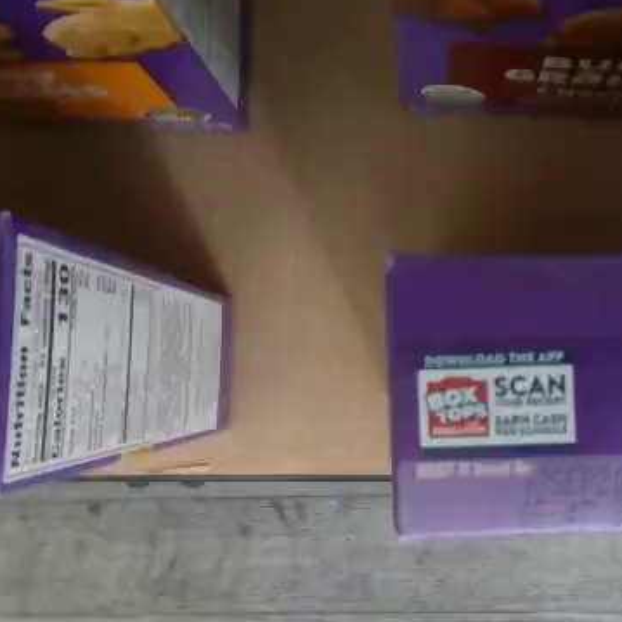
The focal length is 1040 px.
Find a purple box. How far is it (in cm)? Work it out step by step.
Position in the image: (14, 356)
Endpoints: (33, 481), (36, 228)
Span in the image = sqrt((36 - 33)^2 + (481 - 228)^2) = 253 px
Actual span: about 4.5 cm
Distance = focal length * actual span / span in the image = 1040 * 4.5 / 253 = 18.5 cm
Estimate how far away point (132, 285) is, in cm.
24.2
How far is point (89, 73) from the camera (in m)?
0.301
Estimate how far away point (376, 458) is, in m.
0.368
